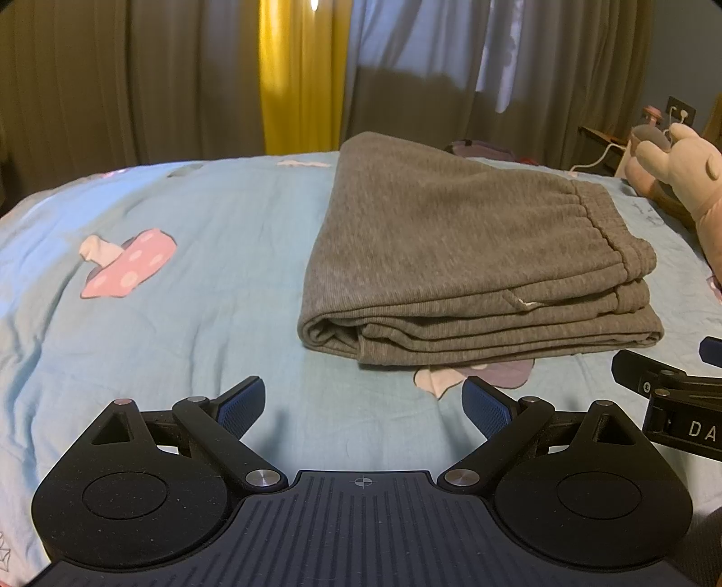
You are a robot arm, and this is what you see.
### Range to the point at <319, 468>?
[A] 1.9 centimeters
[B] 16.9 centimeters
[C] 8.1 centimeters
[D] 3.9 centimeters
[B]

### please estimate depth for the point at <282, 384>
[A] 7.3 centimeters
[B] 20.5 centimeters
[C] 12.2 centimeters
[B]

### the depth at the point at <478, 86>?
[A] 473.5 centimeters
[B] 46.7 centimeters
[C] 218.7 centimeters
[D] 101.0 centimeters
[D]

